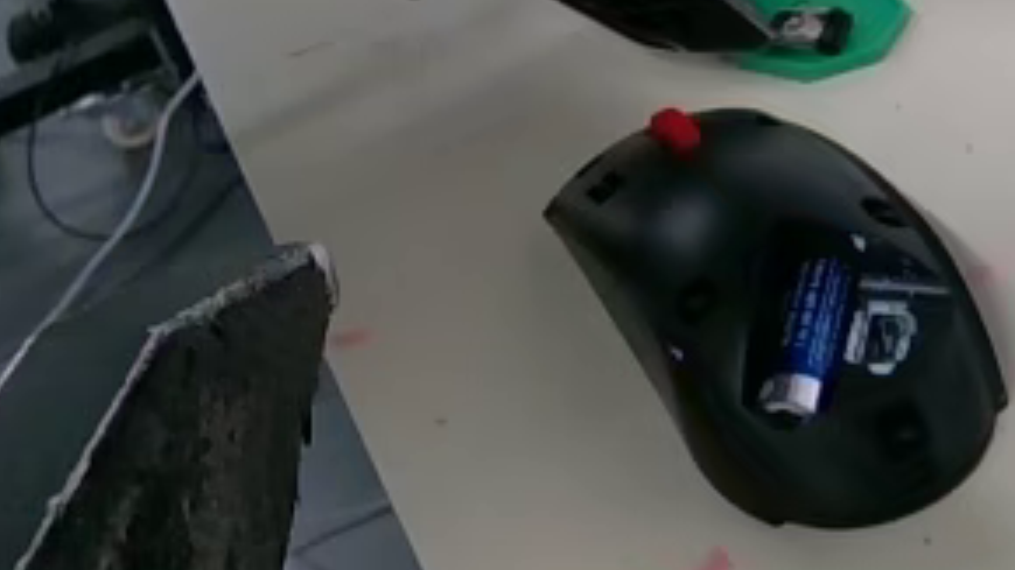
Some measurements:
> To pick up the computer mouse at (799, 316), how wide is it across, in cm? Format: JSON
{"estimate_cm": 5.9}
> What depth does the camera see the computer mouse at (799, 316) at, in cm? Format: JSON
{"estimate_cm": 24.3}
